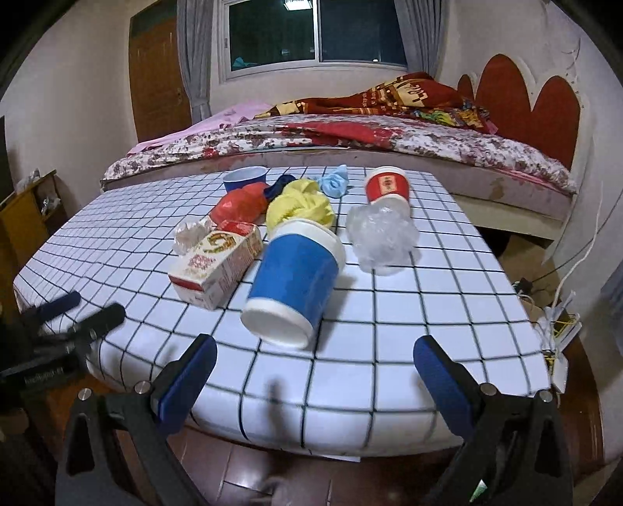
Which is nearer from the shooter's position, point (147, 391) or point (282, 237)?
point (147, 391)

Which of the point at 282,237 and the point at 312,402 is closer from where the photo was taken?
the point at 312,402

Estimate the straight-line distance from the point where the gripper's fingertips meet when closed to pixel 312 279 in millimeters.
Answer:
47

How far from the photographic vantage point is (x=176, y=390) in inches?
2.65

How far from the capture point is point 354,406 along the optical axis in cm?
13.8

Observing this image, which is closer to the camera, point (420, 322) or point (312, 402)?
point (312, 402)

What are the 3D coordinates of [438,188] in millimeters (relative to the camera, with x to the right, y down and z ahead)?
(253, -161, 418)

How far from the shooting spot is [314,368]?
16.4 centimetres

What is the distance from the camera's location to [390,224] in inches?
9.01

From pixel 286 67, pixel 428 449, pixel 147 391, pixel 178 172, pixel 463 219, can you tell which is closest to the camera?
pixel 147 391

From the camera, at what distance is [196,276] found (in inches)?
7.86

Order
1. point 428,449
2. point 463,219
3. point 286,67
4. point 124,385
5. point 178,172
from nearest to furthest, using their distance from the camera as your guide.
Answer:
point 428,449 < point 124,385 < point 463,219 < point 178,172 < point 286,67

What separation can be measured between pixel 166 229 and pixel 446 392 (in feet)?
1.43

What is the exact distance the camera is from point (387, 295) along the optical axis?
21.4 cm

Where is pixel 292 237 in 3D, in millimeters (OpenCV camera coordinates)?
(-16, -24, 181)

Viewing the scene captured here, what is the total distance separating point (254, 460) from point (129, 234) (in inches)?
21.78

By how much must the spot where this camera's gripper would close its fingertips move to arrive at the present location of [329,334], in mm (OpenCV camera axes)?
(11, 16, 57)

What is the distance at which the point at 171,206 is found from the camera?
1.411ft

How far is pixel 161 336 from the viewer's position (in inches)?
7.38

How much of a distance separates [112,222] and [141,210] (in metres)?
0.09

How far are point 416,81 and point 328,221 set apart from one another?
1.56 metres

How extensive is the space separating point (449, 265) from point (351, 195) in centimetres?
21.7

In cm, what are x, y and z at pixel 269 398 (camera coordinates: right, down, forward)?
(-3.1, 9.1, 14.7)

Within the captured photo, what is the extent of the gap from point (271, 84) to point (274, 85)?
0.090 feet

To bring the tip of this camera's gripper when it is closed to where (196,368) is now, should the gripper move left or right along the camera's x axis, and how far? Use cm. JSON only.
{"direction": "left", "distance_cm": 5.0}

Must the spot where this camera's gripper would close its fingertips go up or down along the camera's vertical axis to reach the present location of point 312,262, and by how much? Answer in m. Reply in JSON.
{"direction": "up", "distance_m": 0.041}

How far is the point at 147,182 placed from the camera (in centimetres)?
66.4
